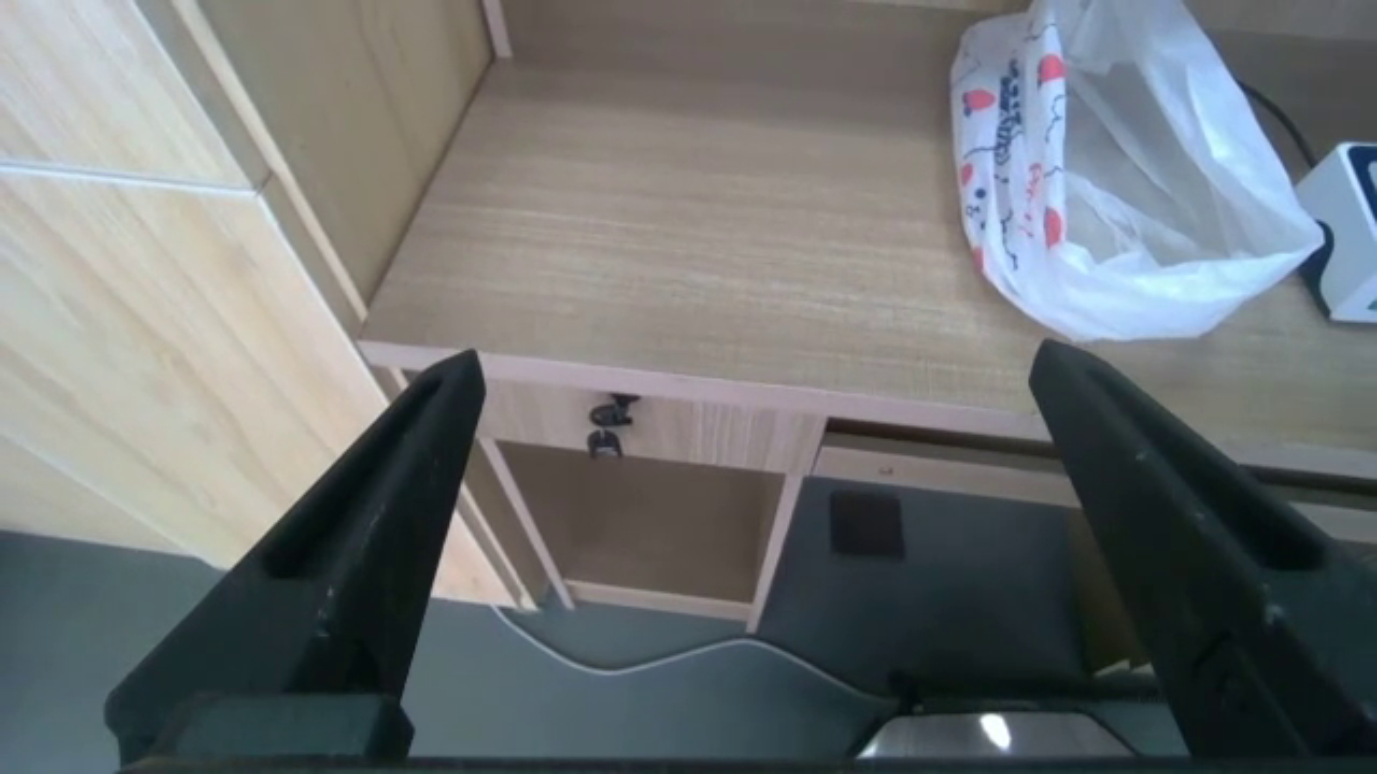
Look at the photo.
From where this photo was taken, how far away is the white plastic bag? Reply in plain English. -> From the look of it, the white plastic bag is 54.7 centimetres from the camera.
